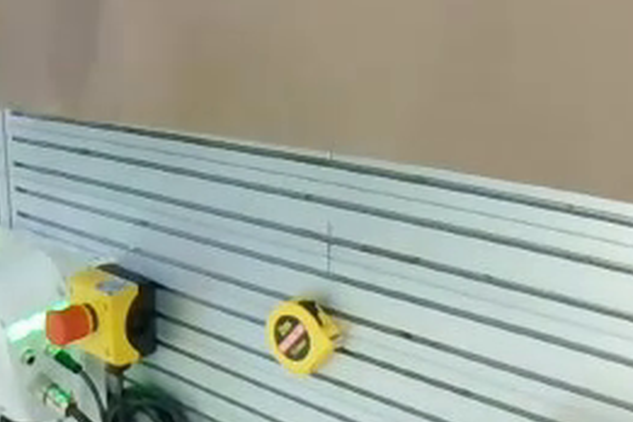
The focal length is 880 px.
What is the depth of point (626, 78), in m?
0.353
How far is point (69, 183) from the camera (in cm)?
93.5
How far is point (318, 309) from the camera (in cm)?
70.3
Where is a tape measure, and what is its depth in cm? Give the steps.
Location: (301, 331)
Edge pixels: (274, 309), (326, 361)
Apparent span = √((326 - 274)² + (361 - 309)²) = 74 px
Actual span ≈ 6.1 cm
Depth = focal length · actual span / apparent span = 880 · 6.1 / 74 = 72.5 cm
